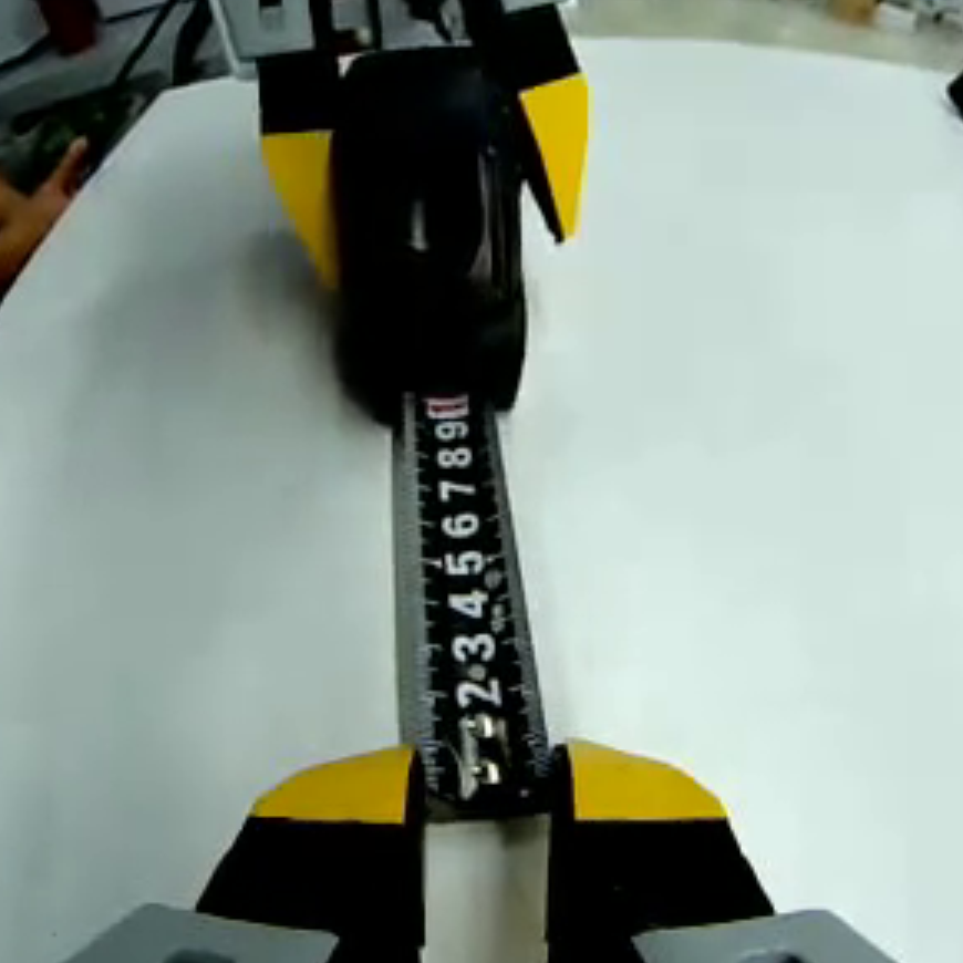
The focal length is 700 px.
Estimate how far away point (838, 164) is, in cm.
30.8
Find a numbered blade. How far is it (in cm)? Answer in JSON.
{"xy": [469, 692], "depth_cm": 12.5}
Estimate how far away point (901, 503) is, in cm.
16.4
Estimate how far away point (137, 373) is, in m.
0.213
